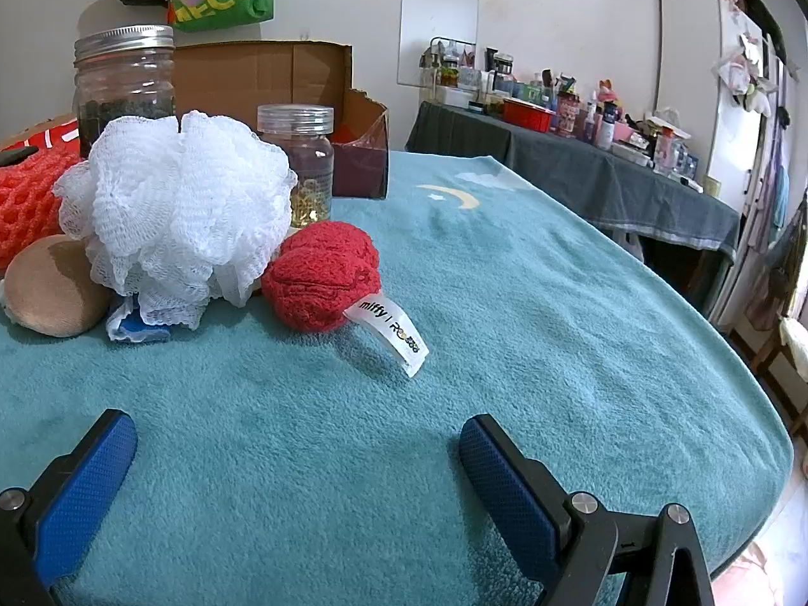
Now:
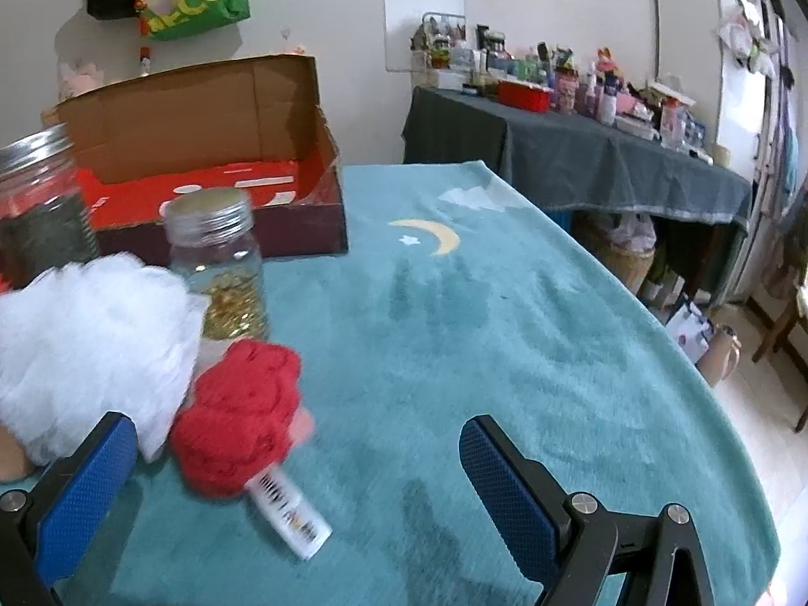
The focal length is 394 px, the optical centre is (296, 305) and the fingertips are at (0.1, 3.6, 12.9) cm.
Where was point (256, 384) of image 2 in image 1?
[349, 234]
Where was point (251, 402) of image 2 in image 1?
[347, 245]
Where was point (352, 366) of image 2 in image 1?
[407, 262]
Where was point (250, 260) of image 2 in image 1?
[326, 163]
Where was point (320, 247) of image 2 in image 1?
[361, 190]
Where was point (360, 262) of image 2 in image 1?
[397, 204]
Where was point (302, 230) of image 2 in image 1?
[350, 169]
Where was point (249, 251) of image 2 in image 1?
[327, 154]
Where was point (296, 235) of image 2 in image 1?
[344, 173]
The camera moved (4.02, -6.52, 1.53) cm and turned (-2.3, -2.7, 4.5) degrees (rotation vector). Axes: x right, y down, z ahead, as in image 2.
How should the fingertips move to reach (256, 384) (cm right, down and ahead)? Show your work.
Match in image 1: (349, 234)
Lens distortion: small
Without the rotation = (349, 234) rotated by (2.3, 2.7, -4.5) degrees = (362, 212)
Shift in y = 212 − 384 = -172 px
Pixels from centre = 212 − 305 = -93 px
Depth = (focal length × move down − pixels from centre × move ahead) ÷ shift = (394 × (-6.52) − (-93) × 1.53) ÷ (-172) = (-2568.88 − (-142.29)) ÷ (-172) = -2426.59 ÷ (-172) = 14.1 cm
Right of the camera = (x − centre x) × depth ÷ focal length = (256 − 296) × 14.1 ÷ 394 = -1.4 cm
Down from the camera = (y − centre y) × depth ÷ focal length = (384 − 305) × 14.1 ÷ 394 = 2.8 cm
From the fingertips = (right, down, depth) − fingertips = (-1.4, 2.8, 14.1) − (0.1, 3.6, 12.9) = (-1.5, -0.8, 1.2) cm
Is that point where the fingertips would close? maybe
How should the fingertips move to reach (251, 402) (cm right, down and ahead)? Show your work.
Match in image 1: (347, 245)
Lens distortion: small
Without the rotation = (347, 245) rotated by (2.3, 2.7, -4.5) degrees = (361, 224)
Shift in y = 224 − 402 = -178 px
Pixels from centre = 224 − 305 = -81 px
Depth = (focal length × move down − pixels from centre × move ahead) ÷ shift = (394 × (-6.52) − (-81) × 1.53) ÷ (-178) = (-2568.88 − (-123.93)) ÷ (-178) = -2444.95 ÷ (-178) = 13.7 cm
Right of the camera = (x − centre x) × depth ÷ focal length = (251 − 296) × 13.7 ÷ 394 = -1.6 cm
Down from the camera = (y − centre y) × depth ÷ focal length = (402 − 305) × 13.7 ÷ 394 = 3.4 cm
From the fingertips = (right, down, depth) − fingertips = (-1.6, 3.4, 13.7) − (0.1, 3.6, 12.9) = (-1.7, -0.2, 0.8) cm
Is that point where the fingertips would close? maybe
